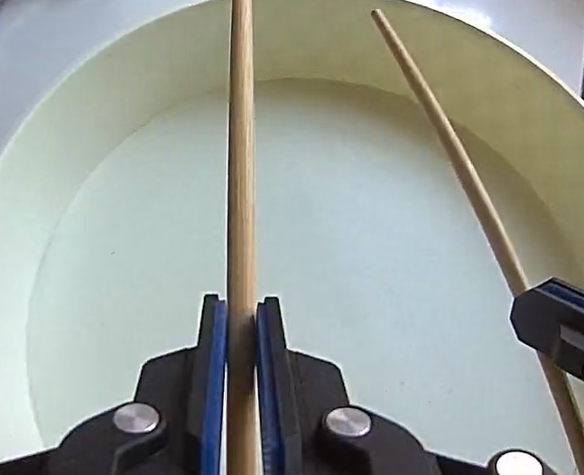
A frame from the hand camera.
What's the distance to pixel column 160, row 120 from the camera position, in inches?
10 inches
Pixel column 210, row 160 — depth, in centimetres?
25 centimetres
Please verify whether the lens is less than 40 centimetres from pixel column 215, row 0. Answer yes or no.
yes
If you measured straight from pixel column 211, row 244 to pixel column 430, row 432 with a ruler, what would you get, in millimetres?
122 millimetres
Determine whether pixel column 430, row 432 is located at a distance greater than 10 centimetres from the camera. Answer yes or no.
yes
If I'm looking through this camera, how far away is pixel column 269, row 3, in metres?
0.24 metres
